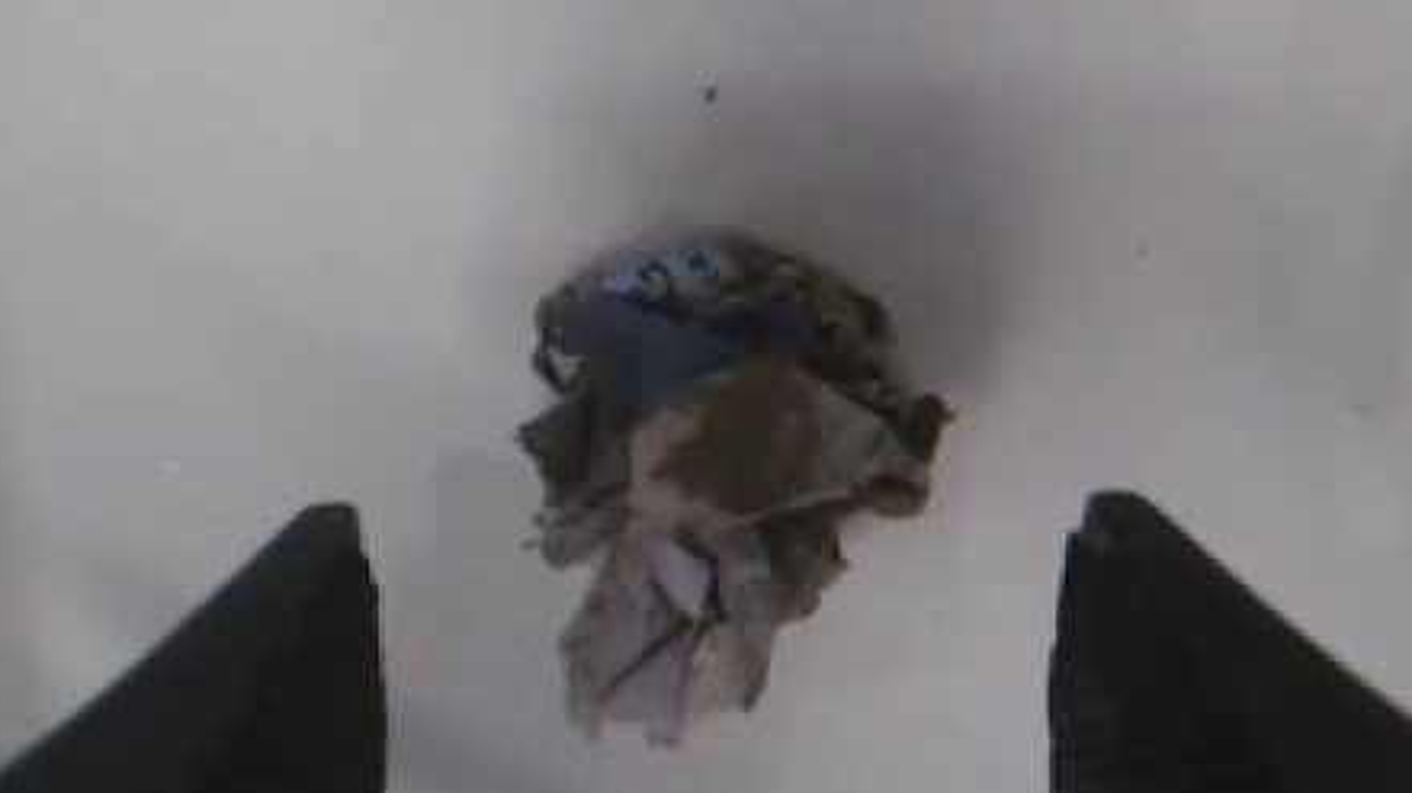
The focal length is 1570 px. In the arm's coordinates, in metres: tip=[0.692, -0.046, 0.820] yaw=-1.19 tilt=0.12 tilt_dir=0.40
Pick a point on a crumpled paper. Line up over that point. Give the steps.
Crumpled paper: at (720, 473)
Spot straight below the gripper: (709, 536)
Offset right in the image ~ 0.002 m
Offset up in the image ~ 0.005 m
Image right, in the arm's axes = (cos(yaw), sin(yaw)) = (cos(-1.19), sin(-1.19)) = (0.372, -0.928)
Image up, in the arm's axes = (-sin(yaw), cos(yaw)) = (0.928, 0.372)
Move = offset right * image right + offset up * image up = 0.002 * (0.372, -0.928) + 0.005 * (0.928, 0.372) = (0.005, 0.000) m
New position = tip + move = (0.692, -0.046) + (0.005, 0.000) = (0.697, -0.046) m
Distance to move = sqrt(0.005**2 + 0.000**2) = 0.005 m
Lined up before the move (within 0.02 m)? 0.005 < 0.02, so yes
